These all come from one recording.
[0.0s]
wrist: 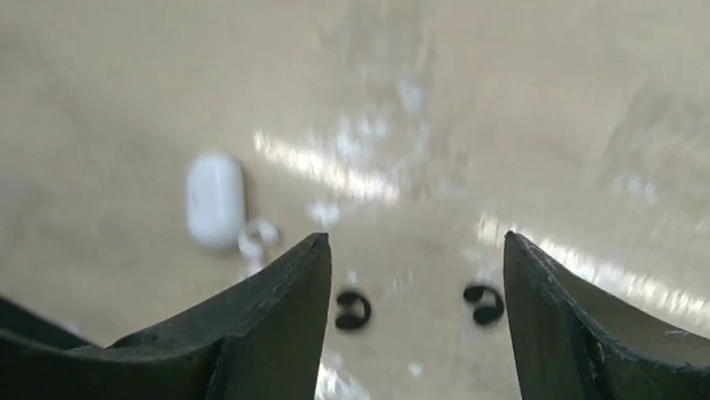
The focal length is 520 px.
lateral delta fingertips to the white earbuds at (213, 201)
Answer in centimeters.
left by 13.5 centimeters
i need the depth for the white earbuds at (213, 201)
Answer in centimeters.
33.6 centimeters
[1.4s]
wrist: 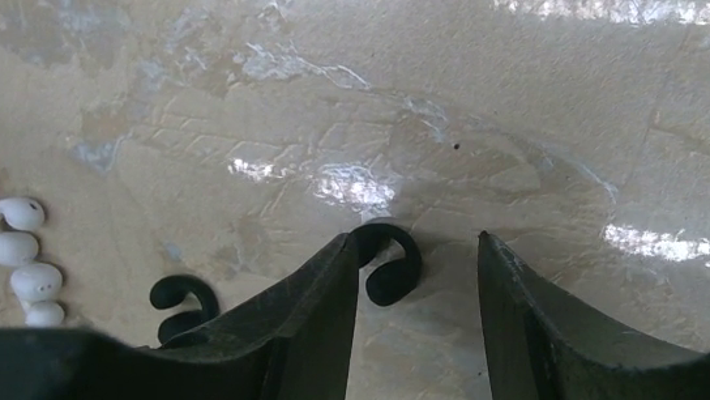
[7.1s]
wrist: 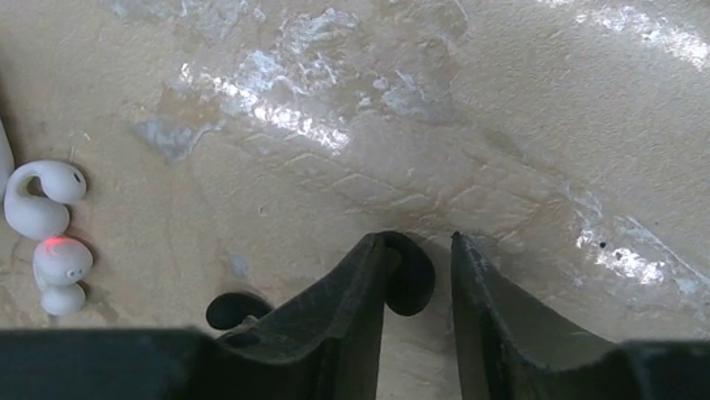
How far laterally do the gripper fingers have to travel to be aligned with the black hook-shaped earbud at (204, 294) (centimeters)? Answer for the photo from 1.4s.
left by 7.9 centimeters
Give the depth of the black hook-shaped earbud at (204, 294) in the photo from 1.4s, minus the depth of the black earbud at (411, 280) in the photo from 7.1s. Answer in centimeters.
3.2 centimeters
